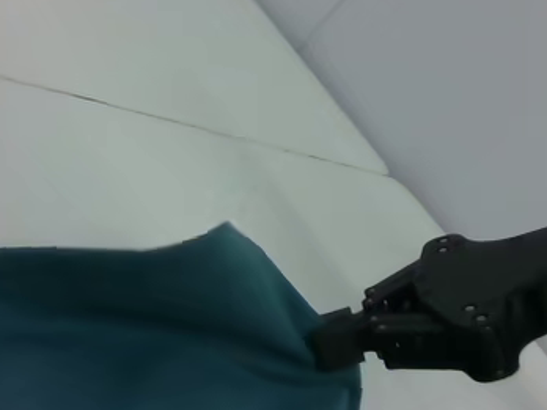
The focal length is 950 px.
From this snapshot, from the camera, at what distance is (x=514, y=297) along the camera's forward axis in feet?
1.467

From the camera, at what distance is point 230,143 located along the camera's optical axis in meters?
0.703

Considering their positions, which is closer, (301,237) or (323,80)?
(301,237)

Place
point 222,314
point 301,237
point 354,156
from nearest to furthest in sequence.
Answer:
point 222,314, point 301,237, point 354,156

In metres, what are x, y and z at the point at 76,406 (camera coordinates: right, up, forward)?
(-0.070, -0.072, 0.338)

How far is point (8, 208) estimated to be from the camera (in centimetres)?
43.3

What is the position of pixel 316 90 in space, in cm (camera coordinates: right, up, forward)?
(4.4, 11.9, 99.7)

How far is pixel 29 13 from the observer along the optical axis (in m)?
0.608

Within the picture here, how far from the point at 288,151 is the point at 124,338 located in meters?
0.425

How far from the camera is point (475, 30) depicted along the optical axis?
37.39 inches

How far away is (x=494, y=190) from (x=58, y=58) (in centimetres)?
49.2

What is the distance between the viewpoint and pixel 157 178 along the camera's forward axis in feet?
1.877

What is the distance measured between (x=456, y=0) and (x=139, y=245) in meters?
0.571

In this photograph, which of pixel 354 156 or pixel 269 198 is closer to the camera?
pixel 269 198

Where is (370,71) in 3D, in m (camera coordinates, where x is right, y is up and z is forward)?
(0.099, 0.138, 1.006)

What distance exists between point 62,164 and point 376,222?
0.380 metres

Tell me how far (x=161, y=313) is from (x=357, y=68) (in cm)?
63.8

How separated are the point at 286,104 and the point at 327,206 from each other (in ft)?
0.512

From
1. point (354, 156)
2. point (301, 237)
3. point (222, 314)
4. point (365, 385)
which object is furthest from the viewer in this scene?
point (354, 156)

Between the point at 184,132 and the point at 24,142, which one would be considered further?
the point at 184,132

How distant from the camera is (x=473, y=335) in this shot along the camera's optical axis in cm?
43.9

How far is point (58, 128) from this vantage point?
1.729 feet

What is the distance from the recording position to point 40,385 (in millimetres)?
332
